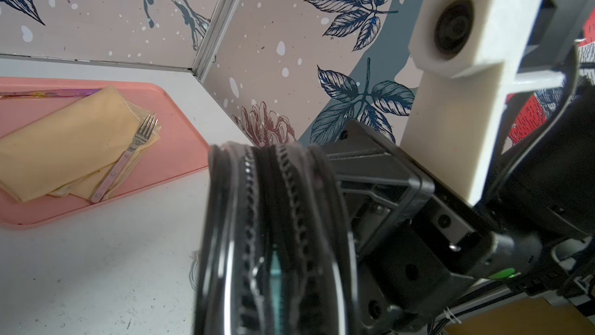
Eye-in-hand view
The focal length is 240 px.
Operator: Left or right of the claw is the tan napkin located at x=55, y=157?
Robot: That's left.
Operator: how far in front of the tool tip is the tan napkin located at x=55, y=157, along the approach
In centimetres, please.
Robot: 27.8 cm forward.
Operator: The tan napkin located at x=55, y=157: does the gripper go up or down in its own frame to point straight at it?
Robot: It's down.
